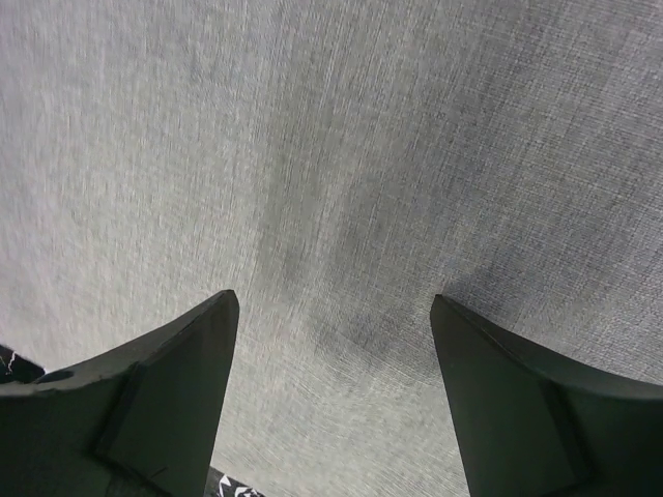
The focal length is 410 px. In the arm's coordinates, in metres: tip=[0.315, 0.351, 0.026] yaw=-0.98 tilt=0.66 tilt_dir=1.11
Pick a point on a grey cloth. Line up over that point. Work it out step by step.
Grey cloth: at (342, 161)
Where the gripper would land: (345, 290)
Offset right in the image ≈ 0.000 m
Offset up in the image ≈ 0.050 m
Image right, in the arm's axes = (cos(yaw), sin(yaw)) = (cos(-0.98), sin(-0.98)) = (0.557, -0.830)
Image up, in the arm's axes = (-sin(yaw), cos(yaw)) = (0.830, 0.557)
Move = offset right × image right + offset up × image up = 0.000 × (0.557, -0.830) + 0.050 × (0.830, 0.557) = (0.042, 0.028) m
New position = tip + move = (0.315, 0.351) + (0.042, 0.028) = (0.357, 0.379) m
Length of the move = √(0.042² + 0.028²) = 0.050 m
Lined up already (within 0.02 m)? 0.050 ≥ 0.02, so no
